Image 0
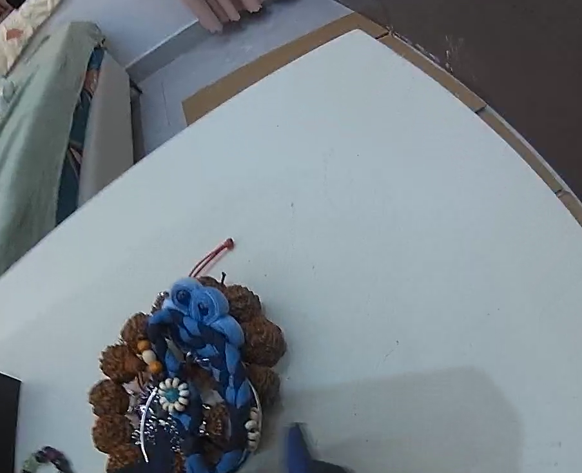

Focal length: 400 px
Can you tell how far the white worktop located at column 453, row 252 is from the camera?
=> 14.7 cm
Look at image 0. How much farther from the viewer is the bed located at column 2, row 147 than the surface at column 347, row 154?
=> 40.1 cm
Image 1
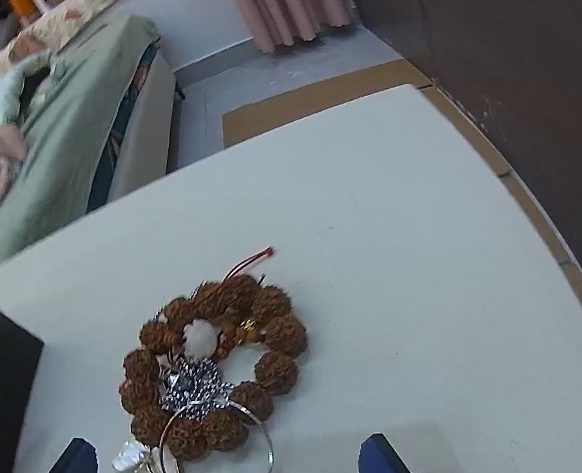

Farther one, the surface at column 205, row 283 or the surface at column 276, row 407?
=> The surface at column 205, row 283
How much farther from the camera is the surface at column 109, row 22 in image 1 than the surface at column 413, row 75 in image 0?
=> 120.1 cm
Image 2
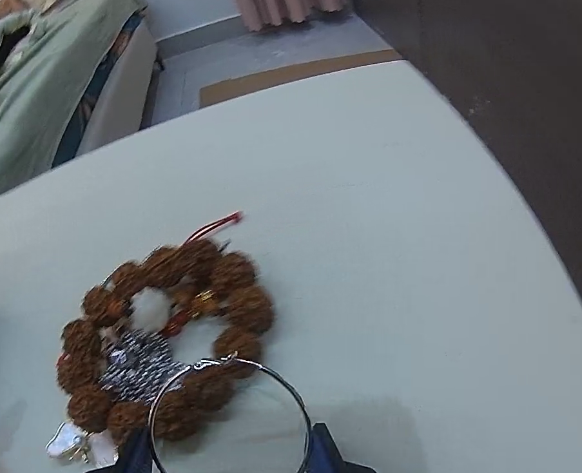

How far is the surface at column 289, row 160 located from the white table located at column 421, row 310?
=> 11.6 cm
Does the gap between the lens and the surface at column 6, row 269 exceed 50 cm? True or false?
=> False
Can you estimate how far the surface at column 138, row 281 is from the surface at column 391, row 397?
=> 11.6 cm
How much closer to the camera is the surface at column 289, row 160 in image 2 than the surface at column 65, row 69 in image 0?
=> 68.9 cm
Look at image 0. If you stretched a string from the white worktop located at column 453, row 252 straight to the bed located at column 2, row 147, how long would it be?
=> 77.4 cm
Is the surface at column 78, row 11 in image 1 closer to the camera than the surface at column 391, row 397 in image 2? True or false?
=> False
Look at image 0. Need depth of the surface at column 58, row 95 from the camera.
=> 79.7 cm
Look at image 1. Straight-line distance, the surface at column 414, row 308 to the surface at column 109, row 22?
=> 177.4 cm
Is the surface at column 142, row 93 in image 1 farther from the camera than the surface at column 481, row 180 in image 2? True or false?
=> True
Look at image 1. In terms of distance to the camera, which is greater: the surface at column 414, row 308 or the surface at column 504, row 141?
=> The surface at column 504, row 141
